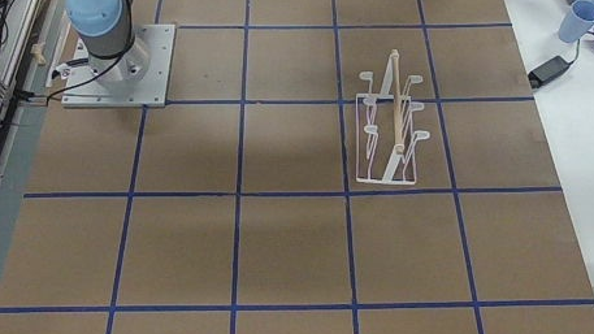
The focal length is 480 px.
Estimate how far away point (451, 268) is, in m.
0.978
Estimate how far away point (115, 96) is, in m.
1.179
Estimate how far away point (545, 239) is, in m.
1.004
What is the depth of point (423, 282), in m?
0.966
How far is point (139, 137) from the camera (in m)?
1.136
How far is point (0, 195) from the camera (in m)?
1.928
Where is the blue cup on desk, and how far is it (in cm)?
(582, 13), 131.3 cm
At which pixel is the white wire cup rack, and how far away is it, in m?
(385, 120), 1.146 m
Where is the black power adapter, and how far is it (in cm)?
(537, 77), 127.2 cm
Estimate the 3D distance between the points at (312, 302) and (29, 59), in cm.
187.3
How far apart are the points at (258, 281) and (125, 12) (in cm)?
65.5
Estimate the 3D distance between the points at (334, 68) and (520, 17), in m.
0.616
